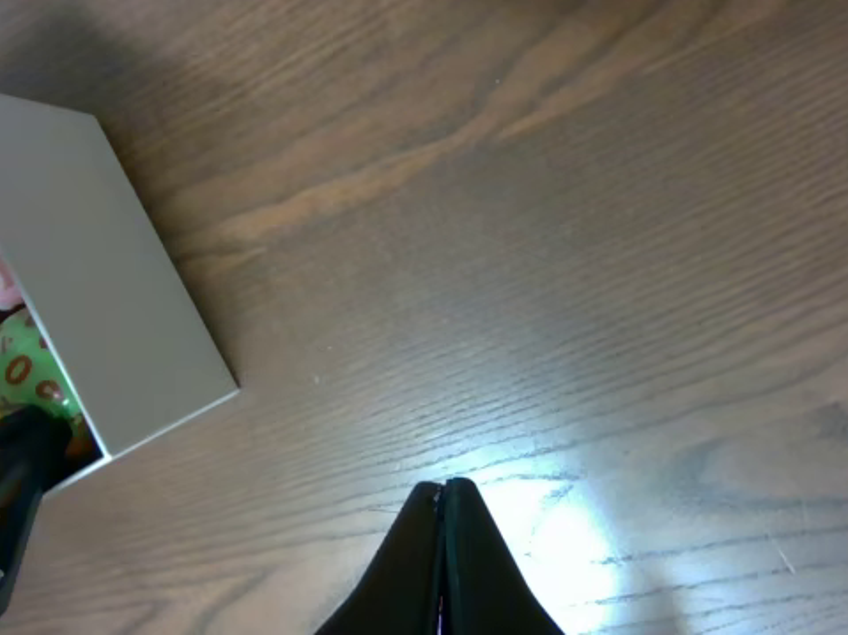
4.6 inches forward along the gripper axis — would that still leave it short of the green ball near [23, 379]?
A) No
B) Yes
B) Yes
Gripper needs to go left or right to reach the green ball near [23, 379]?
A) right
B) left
B) left
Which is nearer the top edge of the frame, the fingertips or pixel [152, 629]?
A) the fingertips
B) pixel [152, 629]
A) the fingertips
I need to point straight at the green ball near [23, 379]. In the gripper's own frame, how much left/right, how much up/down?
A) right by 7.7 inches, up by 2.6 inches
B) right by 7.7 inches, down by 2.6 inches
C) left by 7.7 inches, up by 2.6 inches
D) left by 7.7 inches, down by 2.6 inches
D) left by 7.7 inches, down by 2.6 inches
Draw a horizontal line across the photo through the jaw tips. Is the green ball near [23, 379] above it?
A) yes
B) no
A) yes
